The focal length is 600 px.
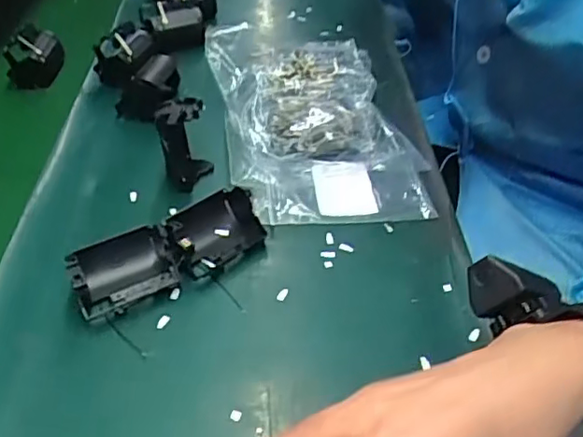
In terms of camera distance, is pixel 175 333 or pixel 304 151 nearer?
pixel 175 333

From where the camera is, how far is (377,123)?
0.602 metres

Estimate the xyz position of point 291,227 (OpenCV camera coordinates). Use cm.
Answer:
(0.0, 0.7, 49.3)

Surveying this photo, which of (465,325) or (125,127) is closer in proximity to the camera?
(465,325)

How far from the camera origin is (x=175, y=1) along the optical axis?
2.456ft

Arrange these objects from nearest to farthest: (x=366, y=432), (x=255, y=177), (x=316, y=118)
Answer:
(x=366, y=432)
(x=255, y=177)
(x=316, y=118)

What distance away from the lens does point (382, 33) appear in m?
1.071

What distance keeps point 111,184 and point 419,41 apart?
70.1 centimetres

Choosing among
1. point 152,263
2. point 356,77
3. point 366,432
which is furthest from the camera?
point 356,77

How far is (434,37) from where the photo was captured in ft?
3.478

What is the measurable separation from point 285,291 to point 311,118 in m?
0.215

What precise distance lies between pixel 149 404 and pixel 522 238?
46.4 centimetres

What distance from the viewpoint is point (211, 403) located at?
0.375 meters

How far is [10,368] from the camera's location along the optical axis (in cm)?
38.5

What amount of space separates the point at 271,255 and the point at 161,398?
0.477 feet

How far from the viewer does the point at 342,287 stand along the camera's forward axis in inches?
17.81

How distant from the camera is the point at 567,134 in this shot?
0.630m

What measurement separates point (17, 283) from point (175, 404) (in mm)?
169

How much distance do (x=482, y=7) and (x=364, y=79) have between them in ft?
0.511

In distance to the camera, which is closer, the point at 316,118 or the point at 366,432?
the point at 366,432

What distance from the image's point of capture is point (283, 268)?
468 millimetres

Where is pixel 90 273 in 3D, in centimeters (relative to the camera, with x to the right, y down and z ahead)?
(-14.7, 4.0, 44.0)

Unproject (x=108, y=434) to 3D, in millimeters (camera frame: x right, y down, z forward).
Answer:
(-107, 127, 354)
